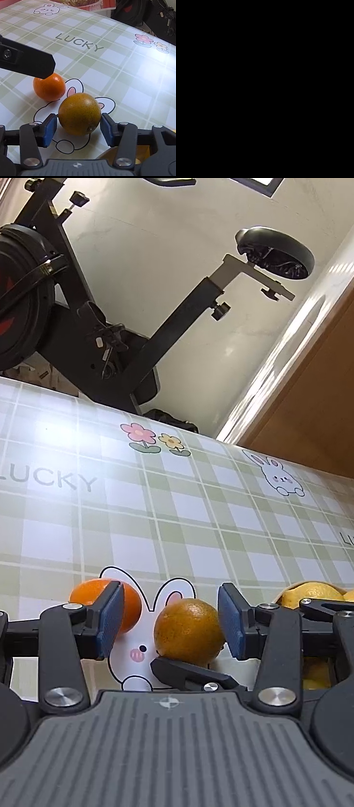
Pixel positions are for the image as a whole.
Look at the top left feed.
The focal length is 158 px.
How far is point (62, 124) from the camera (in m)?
0.132
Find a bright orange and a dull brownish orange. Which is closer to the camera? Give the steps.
Bright orange: pixel (49, 89), depth ≈ 17.3 cm
Dull brownish orange: pixel (79, 113), depth ≈ 12.3 cm
Depths: 12.3 < 17.3
Closer: dull brownish orange
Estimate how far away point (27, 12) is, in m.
0.381
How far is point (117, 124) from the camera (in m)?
0.103
